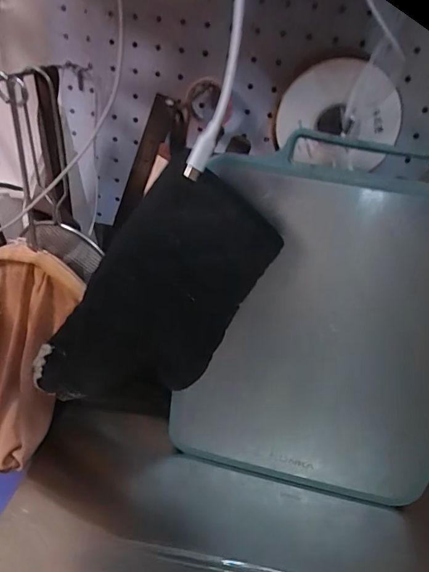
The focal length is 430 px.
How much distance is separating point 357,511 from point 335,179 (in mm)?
573

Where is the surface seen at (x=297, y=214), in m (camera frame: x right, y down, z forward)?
(0.070, -0.061, 0.367)

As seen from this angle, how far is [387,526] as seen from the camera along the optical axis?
0.695 metres

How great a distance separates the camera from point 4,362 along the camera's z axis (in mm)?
482

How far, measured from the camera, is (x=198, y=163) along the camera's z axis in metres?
0.256

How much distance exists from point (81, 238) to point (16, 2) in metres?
0.244

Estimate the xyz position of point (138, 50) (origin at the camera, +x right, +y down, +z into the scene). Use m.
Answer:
(-0.078, -0.241, 0.442)

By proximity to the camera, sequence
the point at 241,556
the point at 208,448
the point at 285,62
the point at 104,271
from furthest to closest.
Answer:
the point at 241,556, the point at 208,448, the point at 285,62, the point at 104,271

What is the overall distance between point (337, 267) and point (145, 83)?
0.282 meters

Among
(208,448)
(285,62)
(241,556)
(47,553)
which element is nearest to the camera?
(285,62)

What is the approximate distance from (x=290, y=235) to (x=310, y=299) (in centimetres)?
6.6

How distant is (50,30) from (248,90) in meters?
0.221

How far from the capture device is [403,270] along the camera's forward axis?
377mm

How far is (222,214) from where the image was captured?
32.1 cm

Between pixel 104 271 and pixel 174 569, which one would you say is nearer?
pixel 104 271

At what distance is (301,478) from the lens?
500 mm

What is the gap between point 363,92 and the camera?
1.120ft

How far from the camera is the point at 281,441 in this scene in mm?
478

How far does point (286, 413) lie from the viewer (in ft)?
1.510

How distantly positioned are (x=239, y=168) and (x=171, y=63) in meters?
0.165

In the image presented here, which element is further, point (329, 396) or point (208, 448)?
point (208, 448)

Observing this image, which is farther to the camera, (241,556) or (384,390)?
(241,556)

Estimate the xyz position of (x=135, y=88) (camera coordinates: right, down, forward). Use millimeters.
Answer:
(-85, -213, 465)
